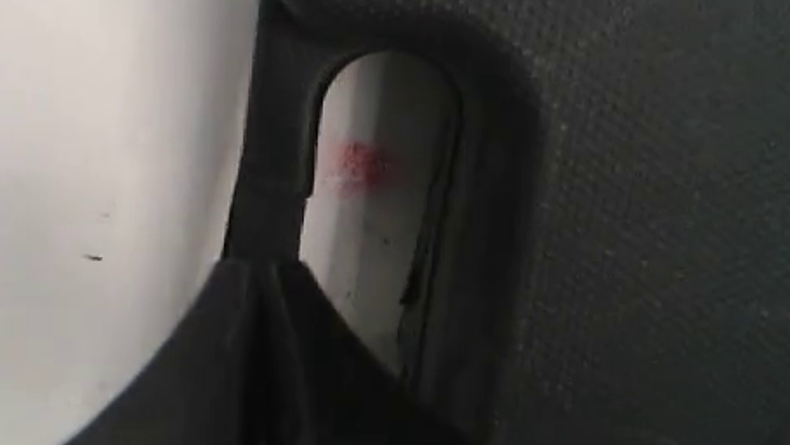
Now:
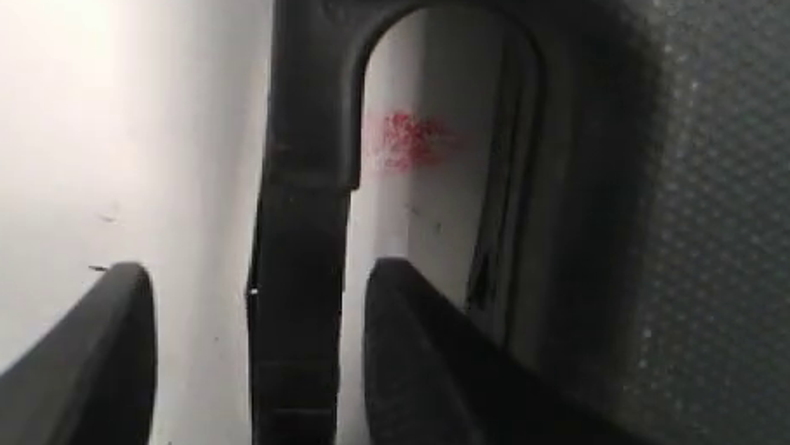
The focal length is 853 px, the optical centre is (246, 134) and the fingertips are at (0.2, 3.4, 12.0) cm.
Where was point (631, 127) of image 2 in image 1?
[517, 158]
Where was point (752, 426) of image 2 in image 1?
[602, 404]
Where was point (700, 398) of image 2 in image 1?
[563, 379]
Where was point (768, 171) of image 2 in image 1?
[618, 198]
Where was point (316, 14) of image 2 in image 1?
[287, 52]
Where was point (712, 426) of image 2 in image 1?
[572, 403]
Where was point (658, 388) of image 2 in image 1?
[532, 369]
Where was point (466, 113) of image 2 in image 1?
[411, 145]
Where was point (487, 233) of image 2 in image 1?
[420, 246]
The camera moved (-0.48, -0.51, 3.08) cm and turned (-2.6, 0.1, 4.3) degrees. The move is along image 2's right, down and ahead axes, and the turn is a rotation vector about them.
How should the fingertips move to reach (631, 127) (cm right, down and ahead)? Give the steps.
Match in image 1: (517, 158)
Lens distortion: small
Corrected for the turn = (517, 158) rotated by (2.6, -0.1, -4.3) degrees = (515, 99)
Parallax in x = 515 − 631 = -116 px
Pixels from centre = 515 − 246 = 269 px
Depth = (focal length × move right − pixels from centre × move ahead) / parallax = (853 × (-0.48) − 269 × 3.08) / (-116) = (-409.44 − 828.52) / (-116) = -1237.96 / (-116) = 10.7 cm
Right of the camera = (x − centre x) × depth / focal length = (631 − 246) × 10.7 / 853 = 4.8 cm
Down from the camera = (y − centre y) × depth / focal length = (127 − 134) × 10.7 / 853 = -0.1 cm
Offset = (right, down, depth) − fingertips = (4.8, -0.1, 10.7) − (0.2, 3.4, 12.0) = (4.6, -3.5, -1.3) cm
Between the fingers? no
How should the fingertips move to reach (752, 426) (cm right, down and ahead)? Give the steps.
Match in image 1: (602, 404)
Lens distortion: small
Corrected for the turn = (602, 404) rotated by (2.6, -0.1, -4.3) degrees = (613, 335)
Parallax in x = 613 − 752 = -139 px
Pixels from centre = 613 − 246 = 367 px
Depth = (focal length × move right − pixels from centre × move ahead) / parallax = (853 × (-0.48) − 367 × 3.08) / (-139) = (-409.44 − 1130.36) / (-139) = -1539.8 / (-139) = 11.1 cm
Right of the camera = (x − centre x) × depth / focal length = (752 − 246) × 11.1 / 853 = 6.6 cm
Down from the camera = (y − centre y) × depth / focal length = (426 − 134) × 11.1 / 853 = 3.8 cm
Offset = (right, down, depth) − fingertips = (6.6, 3.8, 11.1) − (0.2, 3.4, 12.0) = (6.4, 0.4, -0.9) cm
Between the fingers? no
